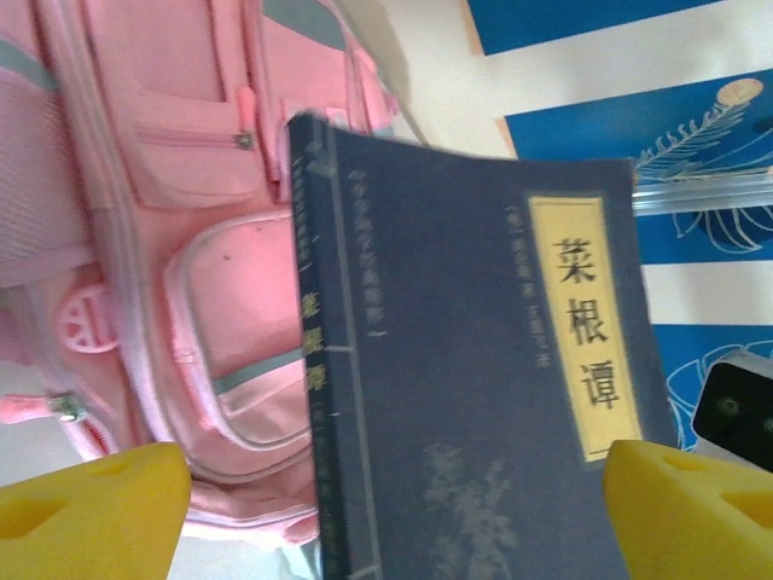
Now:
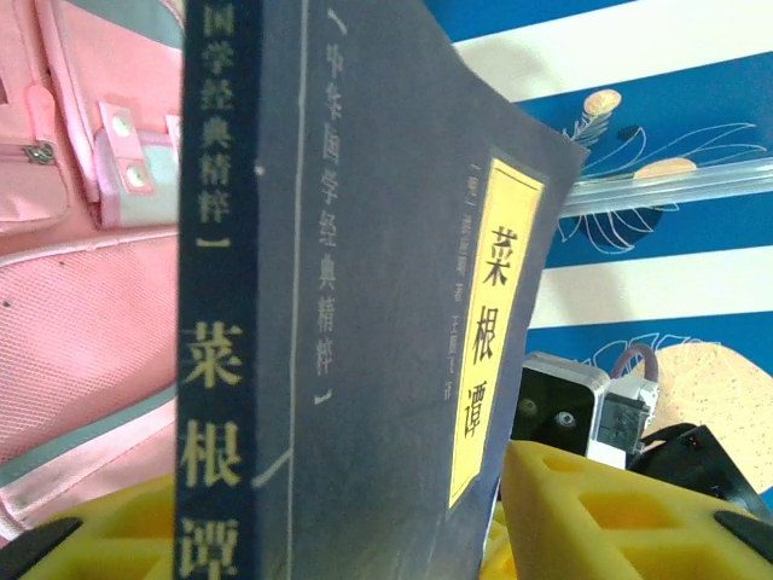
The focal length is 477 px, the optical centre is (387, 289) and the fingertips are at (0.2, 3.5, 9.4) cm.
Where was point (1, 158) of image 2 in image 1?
[223, 145]
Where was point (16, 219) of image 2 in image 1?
[231, 192]
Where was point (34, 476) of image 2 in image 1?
[240, 390]
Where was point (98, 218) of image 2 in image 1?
[276, 194]
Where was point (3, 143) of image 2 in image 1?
[223, 132]
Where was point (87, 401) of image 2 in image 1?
[271, 340]
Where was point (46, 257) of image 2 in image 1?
[249, 224]
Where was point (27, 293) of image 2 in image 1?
[238, 250]
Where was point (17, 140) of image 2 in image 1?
[231, 131]
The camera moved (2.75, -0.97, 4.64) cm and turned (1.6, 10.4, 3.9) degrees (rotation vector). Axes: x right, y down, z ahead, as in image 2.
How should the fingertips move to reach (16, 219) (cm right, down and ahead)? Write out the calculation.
Same point in image 1: (231, 192)
Lens distortion: small
With the camera's turn undone = (231, 192) rotated by (-1.6, -10.4, -3.9) degrees = (123, 213)
Disparity in x = 123 - 16 = 107 px
Pixels from centre = 123 - 387 = -264 px
Depth = (focal length * move right - pixels from centre * move ahead) / disparity = (477 * 2.75 - (-264) * 4.64) / 107 = (1311.75 - (-1224.96)) / 107 = 2536.71 / 107 = 23.7 cm
Right of the camera: about -18.7 cm
Down from the camera: about -3.5 cm
Offset = (right, down, depth) - fingertips = (-18.7, -3.5, 23.7) - (0.2, 3.5, 9.4) = (-18.9, -7.0, 14.3) cm
Between the fingers? no
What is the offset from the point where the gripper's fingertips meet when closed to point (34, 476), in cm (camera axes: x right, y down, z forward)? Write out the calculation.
Same point in image 1: (240, 390)
Lens distortion: small
With the camera's turn undone = (240, 390) rotated by (-1.6, -10.4, -3.9) degrees = (146, 426)
Disparity in x = 146 - 34 = 112 px
Pixels from centre = 146 - 387 = -241 px
Depth = (focal length * move right - pixels from centre * move ahead) / disparity = (477 * 2.75 - (-241) * 4.64) / 112 = (1311.75 - (-1118.24)) / 112 = 2429.99 / 112 = 21.7 cm
Right of the camera: about -16.3 cm
Down from the camera: about 8.6 cm
Offset = (right, down, depth) - fingertips = (-16.3, 8.6, 21.7) - (0.2, 3.5, 9.4) = (-16.5, 5.1, 12.3) cm
Between the fingers? no
